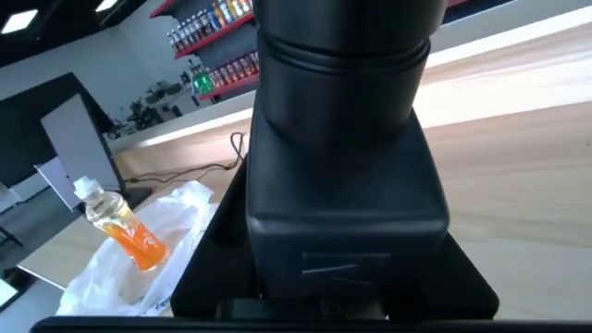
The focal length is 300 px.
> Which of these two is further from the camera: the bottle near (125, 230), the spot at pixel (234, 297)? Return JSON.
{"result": "bottle near (125, 230)"}
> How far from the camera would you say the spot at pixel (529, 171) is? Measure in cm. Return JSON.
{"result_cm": 37.2}
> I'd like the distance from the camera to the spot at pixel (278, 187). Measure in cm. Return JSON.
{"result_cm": 6.3}
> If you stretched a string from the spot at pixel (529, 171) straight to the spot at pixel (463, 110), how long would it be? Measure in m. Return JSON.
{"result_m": 0.163}
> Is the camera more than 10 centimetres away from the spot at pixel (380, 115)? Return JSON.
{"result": false}
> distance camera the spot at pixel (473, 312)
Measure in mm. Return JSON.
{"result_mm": 68}
